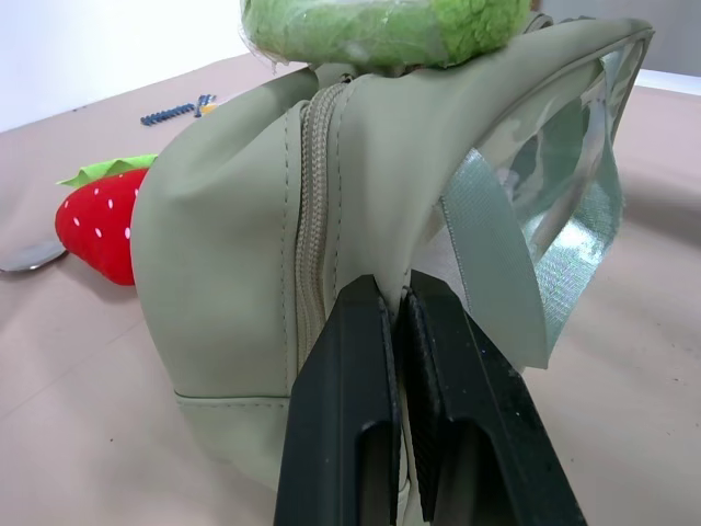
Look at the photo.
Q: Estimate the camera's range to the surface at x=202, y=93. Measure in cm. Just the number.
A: 56
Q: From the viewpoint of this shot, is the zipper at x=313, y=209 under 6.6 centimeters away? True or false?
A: False.
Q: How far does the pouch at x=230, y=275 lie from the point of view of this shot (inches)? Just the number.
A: 4
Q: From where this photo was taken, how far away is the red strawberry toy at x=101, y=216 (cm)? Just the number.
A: 26
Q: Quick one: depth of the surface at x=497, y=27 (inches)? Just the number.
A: 4
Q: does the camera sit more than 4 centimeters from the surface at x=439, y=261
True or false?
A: True.
